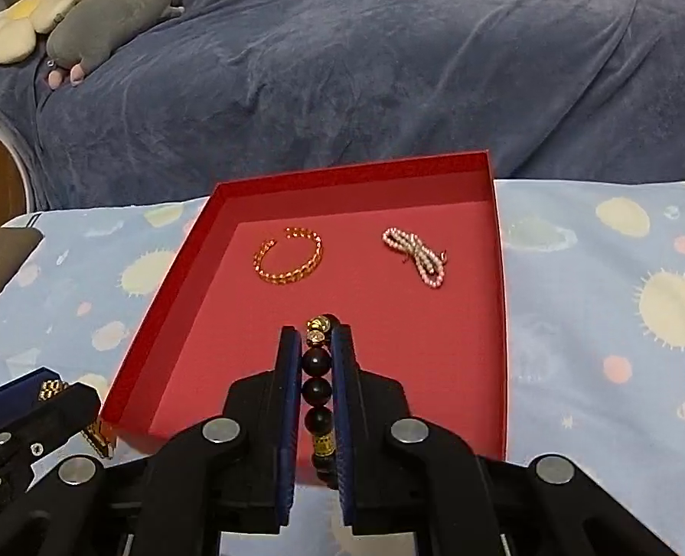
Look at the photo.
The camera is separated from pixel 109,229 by 49.3 cm.
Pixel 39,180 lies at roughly 111.8 cm from the camera.
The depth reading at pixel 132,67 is 92.5 cm.
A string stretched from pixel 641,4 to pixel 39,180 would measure 149.1 cm.
